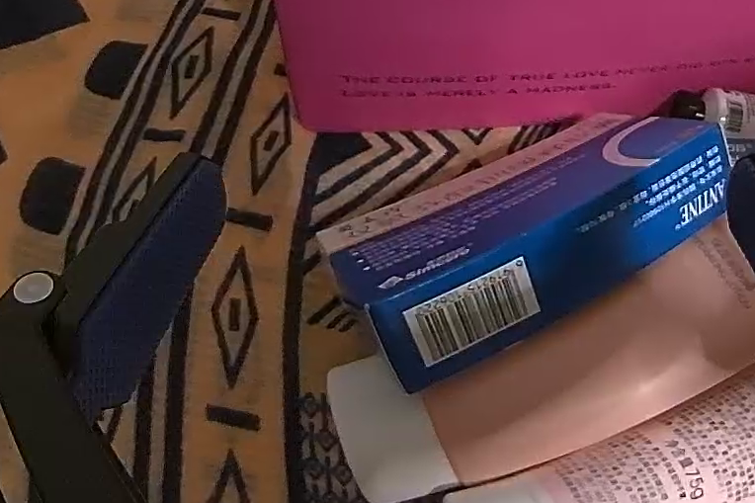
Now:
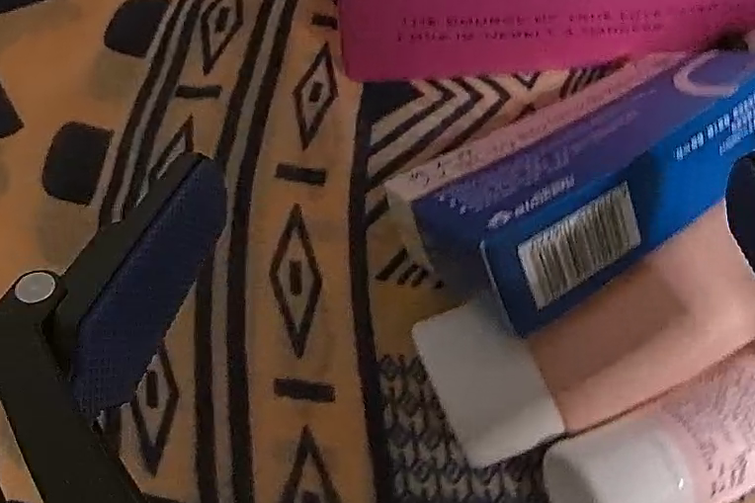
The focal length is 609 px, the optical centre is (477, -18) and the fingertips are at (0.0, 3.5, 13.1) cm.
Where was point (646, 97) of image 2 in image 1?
[572, 164]
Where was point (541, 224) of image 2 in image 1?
[432, 291]
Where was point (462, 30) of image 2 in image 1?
[404, 88]
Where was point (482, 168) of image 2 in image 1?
[399, 227]
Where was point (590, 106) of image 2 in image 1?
[518, 169]
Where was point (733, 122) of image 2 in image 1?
[652, 196]
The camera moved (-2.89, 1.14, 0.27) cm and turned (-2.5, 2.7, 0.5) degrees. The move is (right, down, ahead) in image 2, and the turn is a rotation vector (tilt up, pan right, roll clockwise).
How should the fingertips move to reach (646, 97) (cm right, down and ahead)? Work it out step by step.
Match in image 1: (572, 164)
Lens distortion: small
With the camera's turn undone = (572, 164) rotated by (2.5, -2.7, -0.5) degrees = (543, 134)
Shift in x = 543 - 646 = -103 px
Pixels from centre = 543 - 477 = 66 px
Depth = (focal length * move right - pixels from centre * move ahead) / shift = (609 * (-2.89) - 66 * 0.27) / (-103) = (-1760.01 - 17.82) / (-103) = -1777.83 / (-103) = 17.3 cm
Right of the camera ≈ 5.0 cm
Down from the camera ≈ 3.4 cm
From the fingertips = (right, down, depth) - fingertips = (5.0, 3.4, 17.3) - (0.0, 3.5, 13.1) = (5.0, -0.1, 4.2) cm
Would the fingertips close on that exact spot? no
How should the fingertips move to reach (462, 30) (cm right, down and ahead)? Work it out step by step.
Match in image 1: (404, 88)
Lens distortion: small
With the camera's turn undone = (404, 88) rotated by (2.5, -2.7, -0.5) degrees = (376, 62)
Shift in x = 376 - 462 = -86 px
Pixels from centre = 376 - 477 = -101 px
Depth = (focal length * move right - pixels from centre * move ahead) / shift = (609 * (-2.89) - (-101) * 0.27) / (-86) = (-1760.01 - (-27.27)) / (-86) = -1732.74 / (-86) = 20.1 cm
Right of the camera = (x - centre x) * depth / focal length = (462 - 477) * 20.1 / 609 = -0.5 cm
Down from the camera = (y - centre y) * depth / focal length = (30 - (-18)) * 20.1 / 609 = 1.6 cm
From the fingertips = (right, down, depth) - fingertips = (-0.5, 1.6, 20.1) - (0.0, 3.5, 13.1) = (-0.5, -1.9, 7.0) cm
Would the fingertips close on that exact spot? no
